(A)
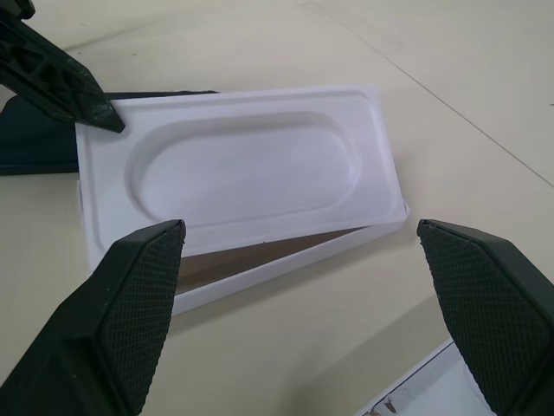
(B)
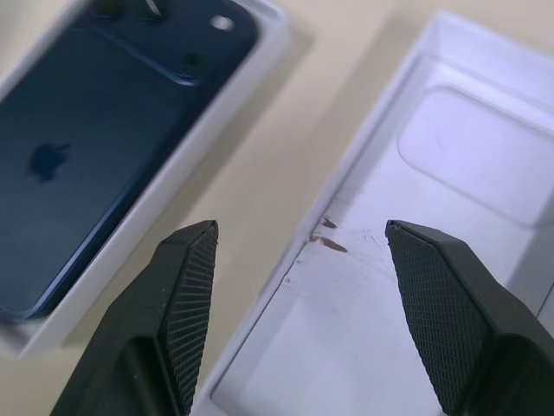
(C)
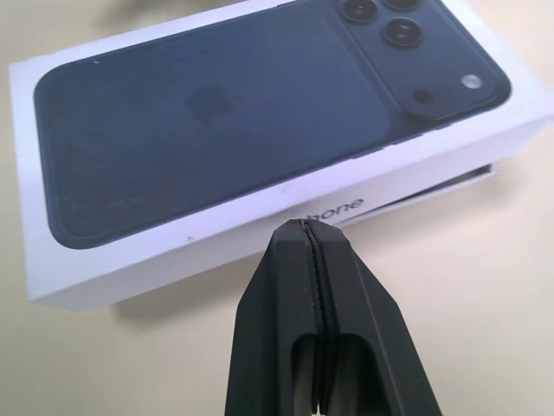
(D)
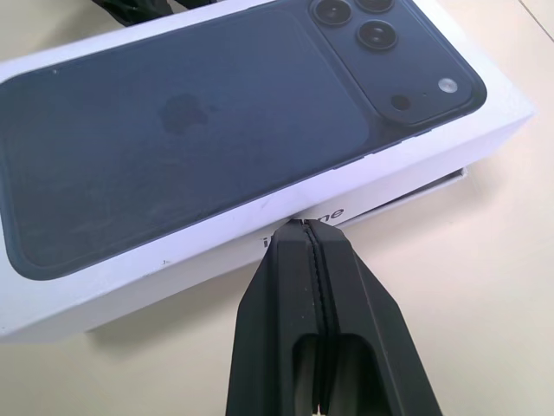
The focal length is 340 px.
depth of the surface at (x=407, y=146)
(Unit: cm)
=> 10.3 centimeters from the camera.
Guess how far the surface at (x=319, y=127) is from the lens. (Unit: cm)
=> Somewhere near 10.3 centimeters.
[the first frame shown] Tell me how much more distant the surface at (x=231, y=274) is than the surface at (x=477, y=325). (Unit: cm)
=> It's 10.2 centimeters farther away.
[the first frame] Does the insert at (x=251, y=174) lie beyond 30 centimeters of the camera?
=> No
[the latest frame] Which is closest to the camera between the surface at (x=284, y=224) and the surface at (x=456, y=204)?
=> The closer one is the surface at (x=284, y=224).
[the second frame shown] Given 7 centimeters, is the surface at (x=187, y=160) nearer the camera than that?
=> No
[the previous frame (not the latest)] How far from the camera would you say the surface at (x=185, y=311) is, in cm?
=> Depth: 12.9 centimeters.
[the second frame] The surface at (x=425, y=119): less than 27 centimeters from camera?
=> Yes
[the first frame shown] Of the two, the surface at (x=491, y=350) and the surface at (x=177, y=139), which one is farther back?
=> The surface at (x=177, y=139), by depth.
